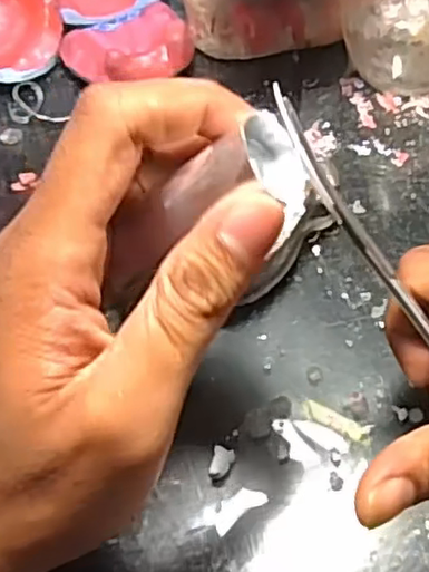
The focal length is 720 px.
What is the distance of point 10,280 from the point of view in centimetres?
18.0

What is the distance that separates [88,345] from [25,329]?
0.63 inches

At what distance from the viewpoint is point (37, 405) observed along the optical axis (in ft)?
0.58

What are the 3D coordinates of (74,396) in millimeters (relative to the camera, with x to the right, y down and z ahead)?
(-32, 26, 179)

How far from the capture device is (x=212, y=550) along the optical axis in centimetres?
26.6

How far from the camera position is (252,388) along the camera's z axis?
0.981ft

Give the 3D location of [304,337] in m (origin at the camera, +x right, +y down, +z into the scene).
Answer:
(0.040, 0.022, 0.310)

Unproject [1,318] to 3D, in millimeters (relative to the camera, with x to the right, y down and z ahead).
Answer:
(-49, 7, 181)

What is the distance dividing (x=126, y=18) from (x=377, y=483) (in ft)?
1.06

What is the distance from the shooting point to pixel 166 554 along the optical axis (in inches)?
10.51

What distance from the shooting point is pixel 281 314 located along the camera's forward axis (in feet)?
1.04

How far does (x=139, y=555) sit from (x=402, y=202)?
0.20 m

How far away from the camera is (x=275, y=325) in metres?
0.32

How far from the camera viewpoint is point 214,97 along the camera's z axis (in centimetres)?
19.0

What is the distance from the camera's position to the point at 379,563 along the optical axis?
0.841 feet

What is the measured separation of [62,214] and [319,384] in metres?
0.15
